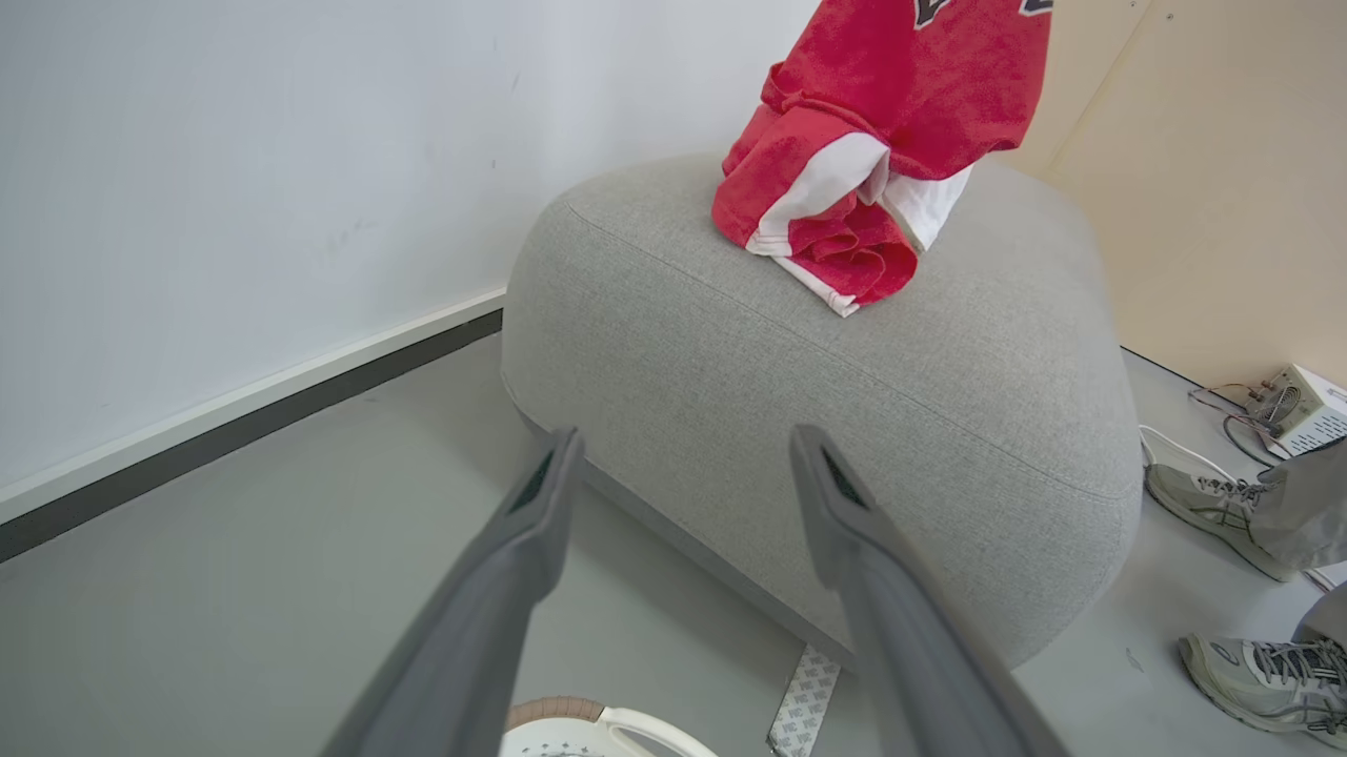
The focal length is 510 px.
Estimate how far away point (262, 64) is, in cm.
39.4
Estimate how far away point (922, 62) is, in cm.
32.8
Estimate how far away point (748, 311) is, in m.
0.390
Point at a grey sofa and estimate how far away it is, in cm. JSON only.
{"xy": [842, 388], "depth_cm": 36.6}
